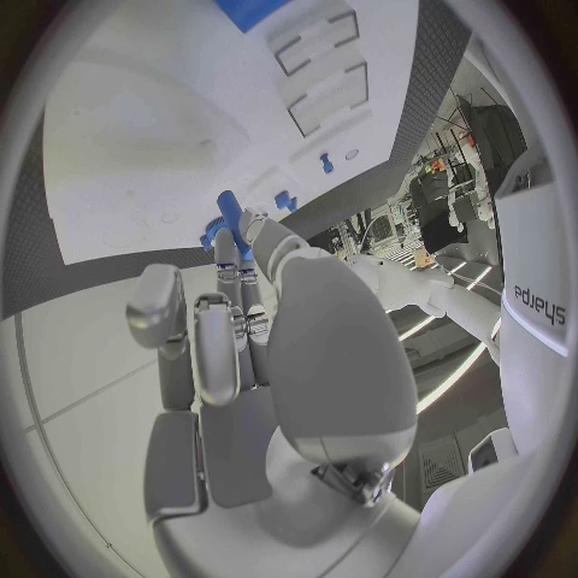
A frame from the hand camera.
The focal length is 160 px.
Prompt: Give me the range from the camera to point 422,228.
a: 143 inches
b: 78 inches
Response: b

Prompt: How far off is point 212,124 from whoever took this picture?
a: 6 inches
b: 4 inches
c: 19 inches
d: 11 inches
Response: b

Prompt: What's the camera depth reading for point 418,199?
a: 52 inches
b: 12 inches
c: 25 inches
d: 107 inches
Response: a

